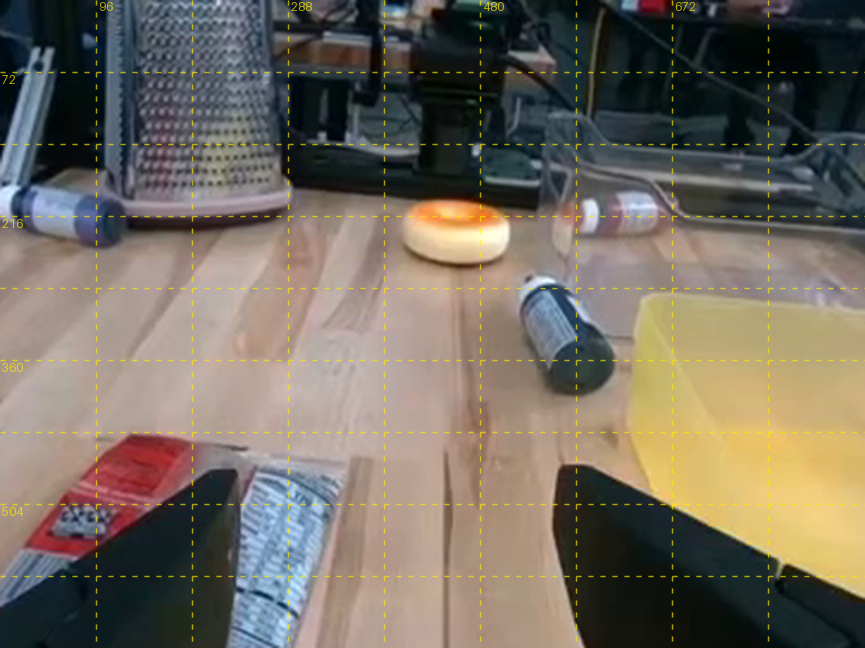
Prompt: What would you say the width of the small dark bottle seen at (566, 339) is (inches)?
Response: About 1.4 inches

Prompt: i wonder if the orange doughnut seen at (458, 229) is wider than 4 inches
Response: No

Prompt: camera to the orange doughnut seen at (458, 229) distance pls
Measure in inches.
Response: About 22.6 inches

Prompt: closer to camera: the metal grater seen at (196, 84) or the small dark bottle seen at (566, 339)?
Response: The small dark bottle

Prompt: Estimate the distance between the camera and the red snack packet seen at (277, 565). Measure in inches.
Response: About 11.2 inches

